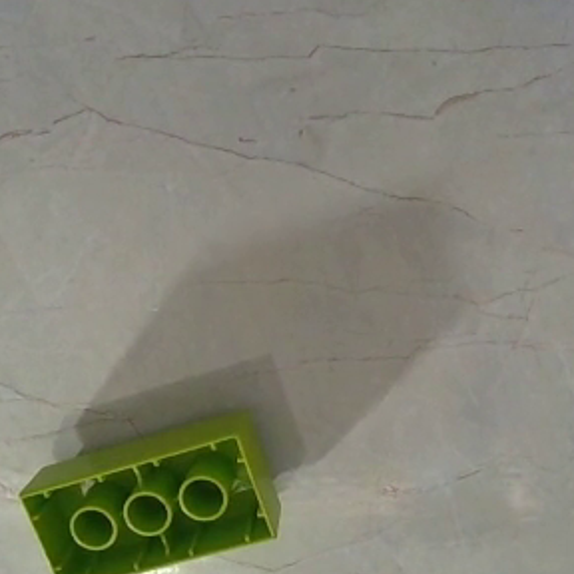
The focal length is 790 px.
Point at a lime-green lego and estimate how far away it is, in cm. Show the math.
Location: (182, 495)
Endpoints: (134, 442), (168, 565)
Apparent size = √((168 − 134)² + (565 − 442)²) = 128 px
Real size ≈ 3.5 cm
Distance from the camera = focal length × real size / apparent size = 790 × 3.5 / 128 = 21.6 cm
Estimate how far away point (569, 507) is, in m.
0.222
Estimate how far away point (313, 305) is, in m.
0.214
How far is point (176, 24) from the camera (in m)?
0.199
